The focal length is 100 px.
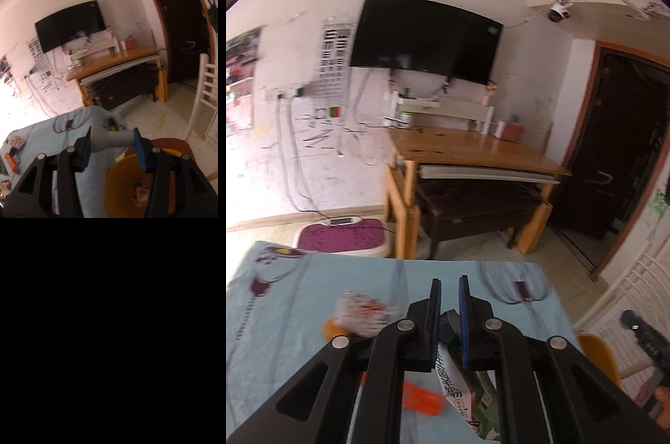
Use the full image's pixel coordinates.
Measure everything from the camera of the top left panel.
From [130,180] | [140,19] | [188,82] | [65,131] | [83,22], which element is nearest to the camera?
[65,131]

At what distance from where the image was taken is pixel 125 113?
1374 mm

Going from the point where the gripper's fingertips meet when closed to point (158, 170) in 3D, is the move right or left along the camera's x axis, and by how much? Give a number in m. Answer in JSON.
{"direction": "right", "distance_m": 0.026}

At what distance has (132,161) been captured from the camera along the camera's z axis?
0.889 feet

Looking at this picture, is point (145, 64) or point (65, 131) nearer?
point (65, 131)

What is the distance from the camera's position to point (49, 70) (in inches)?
50.30

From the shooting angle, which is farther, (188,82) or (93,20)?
(188,82)

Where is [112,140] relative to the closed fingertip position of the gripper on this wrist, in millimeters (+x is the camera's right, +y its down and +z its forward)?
(-4, 0, -27)

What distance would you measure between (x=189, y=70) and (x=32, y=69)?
2644 mm

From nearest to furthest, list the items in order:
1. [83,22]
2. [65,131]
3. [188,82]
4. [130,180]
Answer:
[65,131] < [130,180] < [83,22] < [188,82]

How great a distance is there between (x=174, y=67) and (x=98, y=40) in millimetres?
1377

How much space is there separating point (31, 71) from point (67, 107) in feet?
2.815

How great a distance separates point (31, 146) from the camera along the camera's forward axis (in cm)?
24.8

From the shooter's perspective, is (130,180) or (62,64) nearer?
(130,180)

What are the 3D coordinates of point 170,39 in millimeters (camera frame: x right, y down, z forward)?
(986, -1123, 1172)

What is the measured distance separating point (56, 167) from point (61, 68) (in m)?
1.544

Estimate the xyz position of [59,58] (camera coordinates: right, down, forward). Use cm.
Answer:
(-71.4, -71.5, 123.9)

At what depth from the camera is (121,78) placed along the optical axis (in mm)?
1134

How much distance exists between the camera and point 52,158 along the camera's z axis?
72 mm

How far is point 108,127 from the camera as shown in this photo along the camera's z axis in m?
0.378

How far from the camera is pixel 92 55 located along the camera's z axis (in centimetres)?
135.9

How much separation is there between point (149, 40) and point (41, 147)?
6.640 feet

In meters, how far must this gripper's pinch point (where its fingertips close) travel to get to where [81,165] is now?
0.071

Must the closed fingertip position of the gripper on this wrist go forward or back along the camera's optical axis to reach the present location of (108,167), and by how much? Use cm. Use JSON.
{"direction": "forward", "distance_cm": 12.4}

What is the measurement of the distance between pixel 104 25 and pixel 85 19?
0.956 ft

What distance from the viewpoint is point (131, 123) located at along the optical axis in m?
1.204

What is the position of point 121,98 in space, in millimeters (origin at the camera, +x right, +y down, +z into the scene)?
(130, -107, 1083)
